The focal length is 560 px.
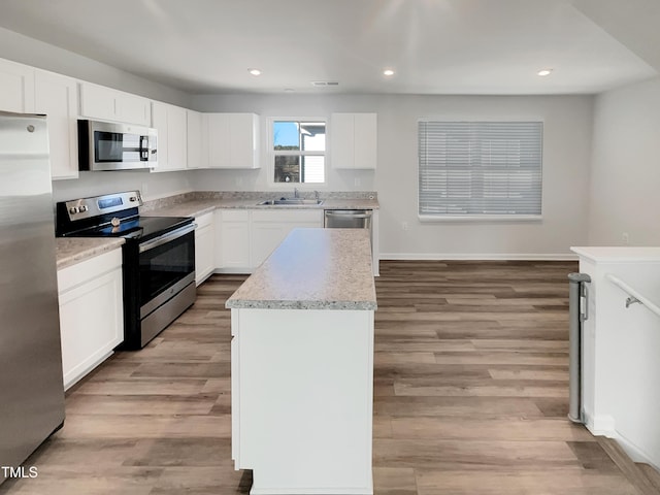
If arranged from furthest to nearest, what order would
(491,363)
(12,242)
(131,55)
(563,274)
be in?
(563,274)
(131,55)
(491,363)
(12,242)

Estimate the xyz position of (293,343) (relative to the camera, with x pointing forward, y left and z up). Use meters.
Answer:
(2.20, 0.14, -0.38)

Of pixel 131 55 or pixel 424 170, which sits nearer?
pixel 131 55

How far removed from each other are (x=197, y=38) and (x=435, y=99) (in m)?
4.34

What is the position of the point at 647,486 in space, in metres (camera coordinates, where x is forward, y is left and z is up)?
(2.42, -1.37, -1.03)

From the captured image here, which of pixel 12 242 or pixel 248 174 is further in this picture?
pixel 248 174

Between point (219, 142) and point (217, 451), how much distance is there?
5136 millimetres

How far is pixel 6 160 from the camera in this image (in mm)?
2258

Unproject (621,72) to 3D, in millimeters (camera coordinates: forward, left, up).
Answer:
(5656, -2947, 1768)

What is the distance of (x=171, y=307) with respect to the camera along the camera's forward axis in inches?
187

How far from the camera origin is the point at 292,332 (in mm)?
2191

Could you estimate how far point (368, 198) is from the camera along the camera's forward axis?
7738 millimetres

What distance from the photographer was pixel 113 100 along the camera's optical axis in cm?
447

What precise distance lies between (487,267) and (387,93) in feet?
8.74

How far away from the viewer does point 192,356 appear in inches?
157

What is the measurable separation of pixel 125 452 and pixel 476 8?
3.10 metres

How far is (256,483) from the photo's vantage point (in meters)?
2.27

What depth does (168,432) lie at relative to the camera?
2.86 m

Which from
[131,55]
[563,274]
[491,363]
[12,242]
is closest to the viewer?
[12,242]

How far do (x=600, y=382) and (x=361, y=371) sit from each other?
1.47 meters

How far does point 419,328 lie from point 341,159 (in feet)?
10.8

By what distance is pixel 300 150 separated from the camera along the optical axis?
304 inches
